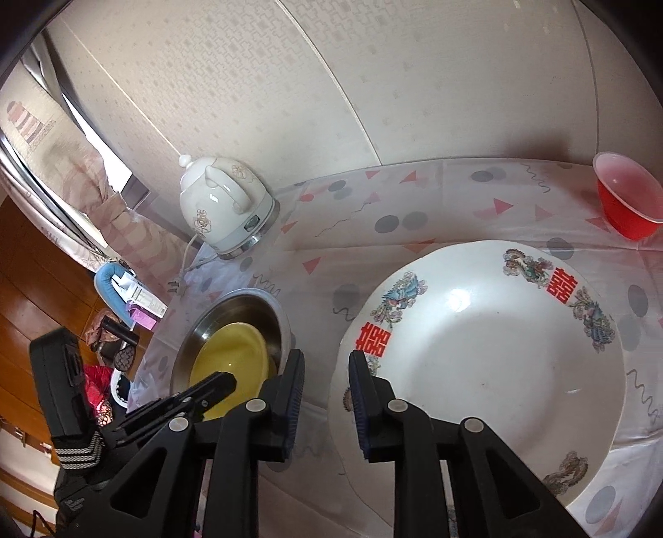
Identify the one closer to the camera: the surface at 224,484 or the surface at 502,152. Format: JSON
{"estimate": "surface at 224,484"}

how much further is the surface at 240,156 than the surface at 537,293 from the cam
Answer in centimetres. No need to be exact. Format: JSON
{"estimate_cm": 30}

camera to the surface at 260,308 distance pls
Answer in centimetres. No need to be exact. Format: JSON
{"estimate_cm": 25}

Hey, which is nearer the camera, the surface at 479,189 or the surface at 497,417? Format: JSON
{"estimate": "surface at 497,417"}

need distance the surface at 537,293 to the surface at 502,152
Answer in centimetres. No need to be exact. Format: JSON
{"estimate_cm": 28}

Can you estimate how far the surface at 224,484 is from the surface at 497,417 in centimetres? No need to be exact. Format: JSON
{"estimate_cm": 16}

